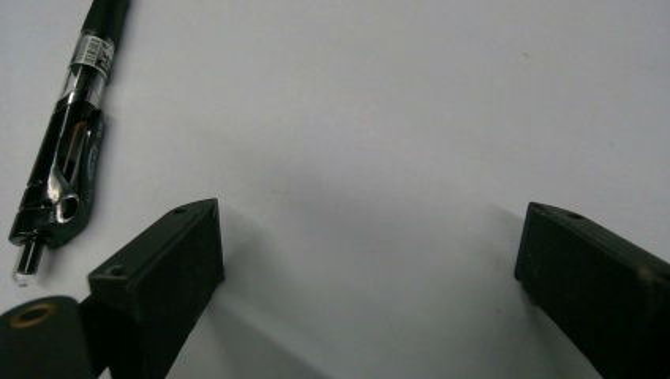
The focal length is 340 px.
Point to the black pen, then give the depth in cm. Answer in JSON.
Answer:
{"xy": [68, 149], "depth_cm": 10.7}

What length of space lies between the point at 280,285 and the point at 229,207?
3.0cm

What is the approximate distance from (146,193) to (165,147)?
0.059 ft

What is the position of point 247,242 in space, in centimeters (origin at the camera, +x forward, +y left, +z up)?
(10.2, 2.6, -1.5)

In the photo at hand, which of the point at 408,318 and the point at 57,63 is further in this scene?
the point at 57,63

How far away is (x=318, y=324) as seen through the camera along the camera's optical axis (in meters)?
0.091

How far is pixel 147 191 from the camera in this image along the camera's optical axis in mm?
109

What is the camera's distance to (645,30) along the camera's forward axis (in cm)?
14.9

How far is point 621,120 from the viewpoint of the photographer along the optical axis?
0.125 m

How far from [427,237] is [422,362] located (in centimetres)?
3.4

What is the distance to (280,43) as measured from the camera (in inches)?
5.63

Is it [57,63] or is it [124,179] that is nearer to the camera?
[124,179]

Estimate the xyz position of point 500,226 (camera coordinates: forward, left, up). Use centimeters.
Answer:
(10.5, -5.1, -1.1)

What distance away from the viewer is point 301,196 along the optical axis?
109mm

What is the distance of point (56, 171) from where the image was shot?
0.102 meters

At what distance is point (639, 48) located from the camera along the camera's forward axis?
0.143 metres

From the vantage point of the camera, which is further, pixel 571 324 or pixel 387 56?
pixel 387 56

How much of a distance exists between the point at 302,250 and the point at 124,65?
10.7 cm
